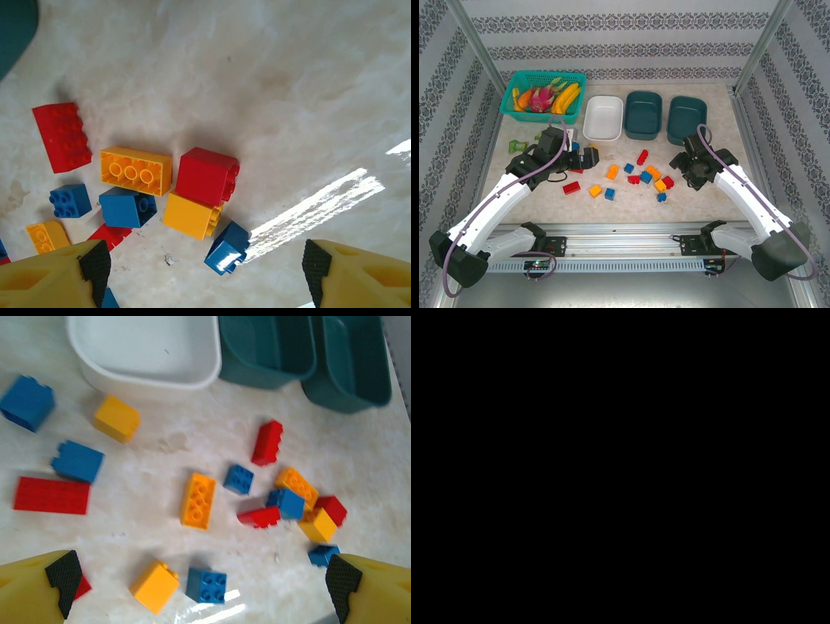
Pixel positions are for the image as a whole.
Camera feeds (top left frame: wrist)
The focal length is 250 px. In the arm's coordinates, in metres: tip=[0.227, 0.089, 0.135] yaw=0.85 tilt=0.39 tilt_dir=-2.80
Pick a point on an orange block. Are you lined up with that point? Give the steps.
Orange block: at (191, 216)
Where the gripper would land: (257, 161)
Error right in the image: about -0.046 m
Error up in the image: about -0.042 m
Image right, in the arm's axes = (cos(yaw), sin(yaw)) = (cos(0.85), sin(0.85)) = (0.660, 0.751)
Image up, in the arm's axes = (-sin(yaw), cos(yaw)) = (-0.751, 0.660)
Move = error right * image right + error up * image up = -0.046 * (0.660, 0.751) + (-0.042) * (-0.751, 0.660) = (0.001, -0.062) m
Goal = tip + move = (0.227, 0.089) + (0.001, -0.062) = (0.228, 0.027) m
Distance to move = sqrt(0.001^2 + (-0.062)^2) = 0.062 m
Lined up (within 0.02 m)? 0.062 >= 0.02, so no
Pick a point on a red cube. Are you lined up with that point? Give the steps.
Red cube: at (206, 175)
Where the gripper would land: (257, 161)
Error right in the image: about -0.034 m
Error up in the image: about -0.006 m
Image right, in the arm's axes = (cos(yaw), sin(yaw)) = (cos(0.85), sin(0.85)) = (0.660, 0.751)
Image up, in the arm's axes = (-sin(yaw), cos(yaw)) = (-0.751, 0.660)
Move = error right * image right + error up * image up = -0.034 * (0.660, 0.751) + (-0.006) * (-0.751, 0.660) = (-0.018, -0.029) m
Goal = tip + move = (0.227, 0.089) + (-0.018, -0.029) = (0.209, 0.060) m
Distance to move = sqrt((-0.018)^2 + (-0.029)^2) = 0.034 m
Lined up (within 0.02 m)? 0.034 >= 0.02, so no
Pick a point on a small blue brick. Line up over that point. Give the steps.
Small blue brick: at (227, 247)
Where the gripper would land: (257, 161)
Error right in the image: about -0.016 m
Error up in the image: about -0.065 m
Image right, in the arm's axes = (cos(yaw), sin(yaw)) = (cos(0.85), sin(0.85)) = (0.660, 0.751)
Image up, in the arm's axes = (-sin(yaw), cos(yaw)) = (-0.751, 0.660)
Move = error right * image right + error up * image up = -0.016 * (0.660, 0.751) + (-0.065) * (-0.751, 0.660) = (0.038, -0.055) m
Goal = tip + move = (0.227, 0.089) + (0.038, -0.055) = (0.265, 0.034) m
Distance to move = sqrt(0.038^2 + (-0.055)^2) = 0.067 m
Already lined up (within 0.02 m)? 0.067 >= 0.02, so no
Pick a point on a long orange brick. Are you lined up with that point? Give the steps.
Long orange brick: at (136, 169)
Where the gripper would land: (257, 161)
Error right in the image: about -0.101 m
Error up in the image: about -0.010 m
Image right, in the arm's axes = (cos(yaw), sin(yaw)) = (cos(0.85), sin(0.85)) = (0.660, 0.751)
Image up, in the arm's axes = (-sin(yaw), cos(yaw)) = (-0.751, 0.660)
Move = error right * image right + error up * image up = -0.101 * (0.660, 0.751) + (-0.010) * (-0.751, 0.660) = (-0.059, -0.082) m
Goal = tip + move = (0.227, 0.089) + (-0.059, -0.082) = (0.168, 0.007) m
Distance to move = sqrt((-0.059)^2 + (-0.082)^2) = 0.101 m
Lined up (within 0.02 m)? 0.101 >= 0.02, so no
